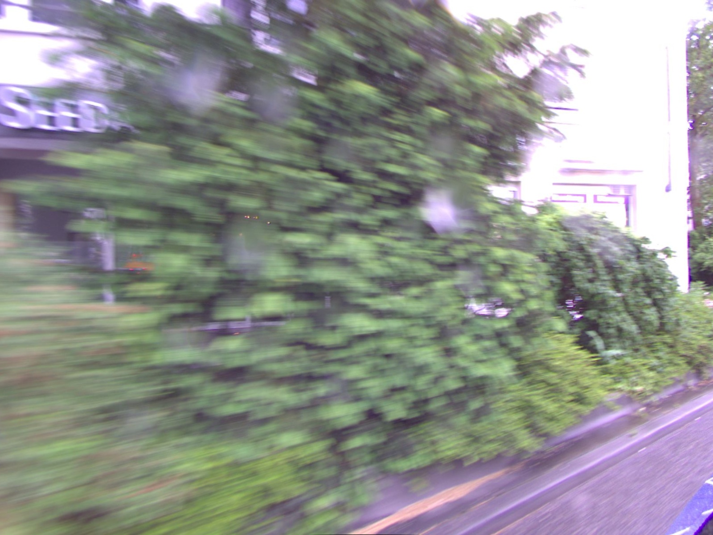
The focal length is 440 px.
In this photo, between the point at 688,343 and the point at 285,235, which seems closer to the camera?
the point at 285,235

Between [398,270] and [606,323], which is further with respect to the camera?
[606,323]

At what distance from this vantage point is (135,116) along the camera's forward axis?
221 cm

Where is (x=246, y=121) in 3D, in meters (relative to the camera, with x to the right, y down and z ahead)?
(-0.57, -0.73, 2.29)

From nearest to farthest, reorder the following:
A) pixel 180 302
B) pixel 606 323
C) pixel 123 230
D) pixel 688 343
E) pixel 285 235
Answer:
pixel 123 230, pixel 180 302, pixel 285 235, pixel 606 323, pixel 688 343

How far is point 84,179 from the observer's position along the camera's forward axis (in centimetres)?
228

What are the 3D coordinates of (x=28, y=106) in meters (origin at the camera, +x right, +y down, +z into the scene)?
(-1.81, -0.86, 2.47)

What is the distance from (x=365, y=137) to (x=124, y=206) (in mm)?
1290

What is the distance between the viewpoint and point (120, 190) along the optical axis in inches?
81.0

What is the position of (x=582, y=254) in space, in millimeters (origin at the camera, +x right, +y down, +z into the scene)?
(2488, -140, 4809)

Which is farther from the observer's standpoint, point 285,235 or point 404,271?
point 404,271

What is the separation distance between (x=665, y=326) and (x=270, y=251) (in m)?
5.36

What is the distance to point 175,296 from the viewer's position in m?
2.14

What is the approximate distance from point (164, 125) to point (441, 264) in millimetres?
1820

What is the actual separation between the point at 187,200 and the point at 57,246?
0.67 meters

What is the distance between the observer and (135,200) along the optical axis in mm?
2099

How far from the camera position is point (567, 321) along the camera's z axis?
4.71 m

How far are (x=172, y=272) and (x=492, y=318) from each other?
8516mm

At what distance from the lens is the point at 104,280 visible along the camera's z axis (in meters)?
2.34

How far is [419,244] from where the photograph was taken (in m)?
2.74

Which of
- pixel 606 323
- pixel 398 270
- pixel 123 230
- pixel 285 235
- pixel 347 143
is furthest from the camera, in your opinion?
pixel 606 323

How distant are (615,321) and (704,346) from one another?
6.41 feet

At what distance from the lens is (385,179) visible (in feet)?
8.45
